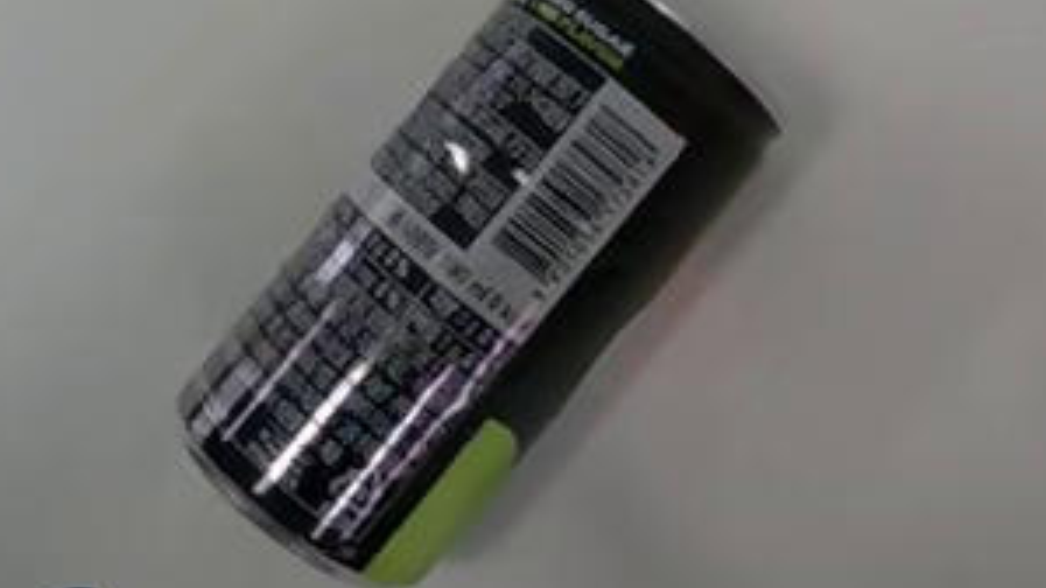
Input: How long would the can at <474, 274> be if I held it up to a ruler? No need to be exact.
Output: 10 cm
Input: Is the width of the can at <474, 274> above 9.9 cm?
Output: no
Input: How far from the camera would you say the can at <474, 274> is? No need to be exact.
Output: 21 cm
